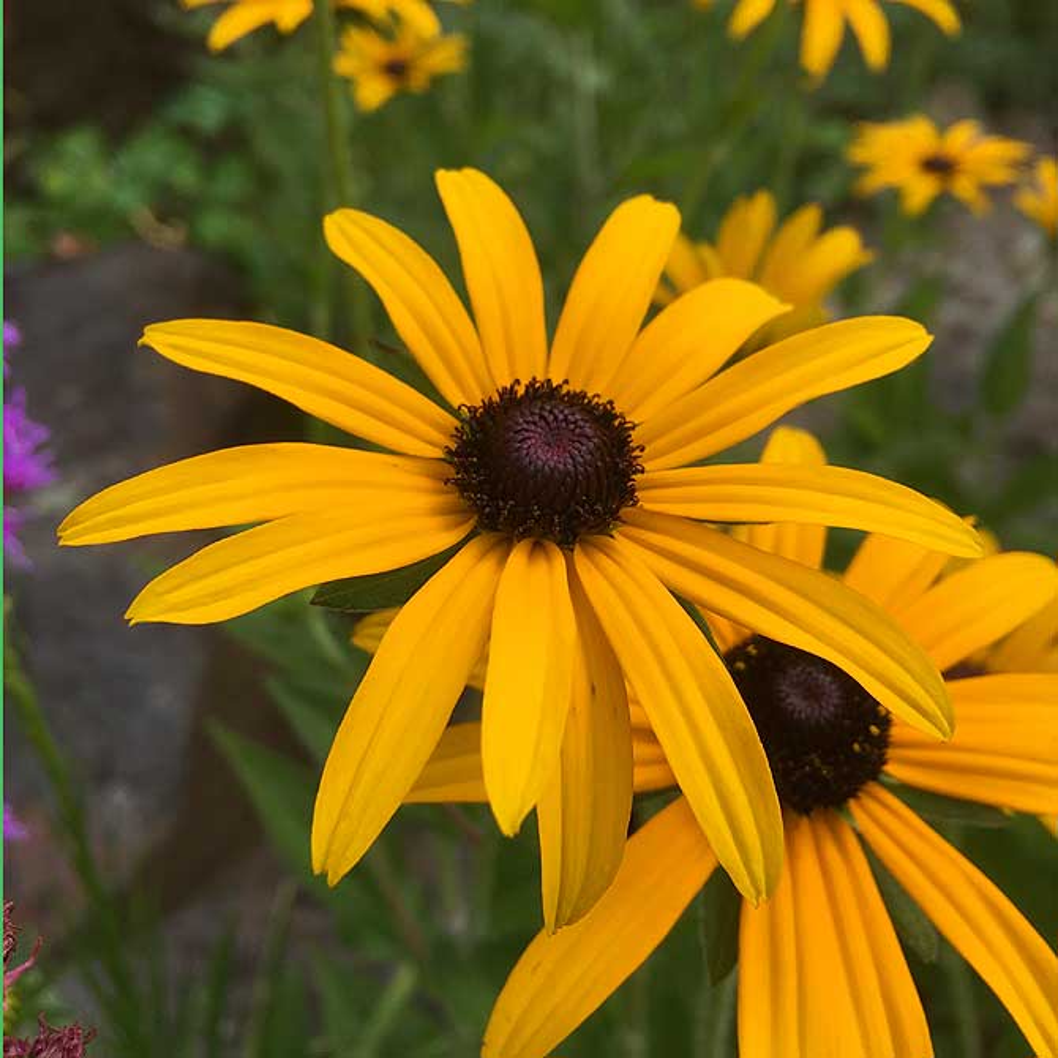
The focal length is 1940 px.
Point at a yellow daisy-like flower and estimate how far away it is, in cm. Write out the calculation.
Position in the image: (540, 517)
Edge pixels: (92, 498), (970, 555)
Size in pixels = √((970 - 92)² + (555 - 498)²) = 880 px
Real size ≈ 7.5 cm
Depth = focal length × real size / size in pixels = 1940 × 7.5 / 880 = 16.5 cm
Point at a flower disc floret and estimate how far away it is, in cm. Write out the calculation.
Position in the image: (545, 461)
Edge pixels: (447, 449), (640, 472)
Size in pixels = √((640 - 447)² + (472 - 449)²) = 194 px
Real size ≈ 1.7 cm
Depth = focal length × real size / size in pixels = 1940 × 1.7 / 194 = 17.0 cm
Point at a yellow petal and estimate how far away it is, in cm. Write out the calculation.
Position in the image: (255, 491)
Edge pixels: (59, 526), (444, 469)
Size in pixels = √((444 - 59)² + (526 - 469)²) = 389 px
Real size ≈ 3.2 cm
Depth = focal length × real size / size in pixels = 1940 × 3.2 / 389 = 16.0 cm
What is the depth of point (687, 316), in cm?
18.5
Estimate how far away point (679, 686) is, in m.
0.155
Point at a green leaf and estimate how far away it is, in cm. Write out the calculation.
Position in the image: (273, 793)
Edge pixels: (218, 724), (311, 875)
Size in pixels = √((311 - 218)² + (875 - 724)²) = 177 px
Real size ≈ 2.4 cm
Depth = focal length × real size / size in pixels = 1940 × 2.4 / 177 = 26.3 cm
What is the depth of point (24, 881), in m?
0.322
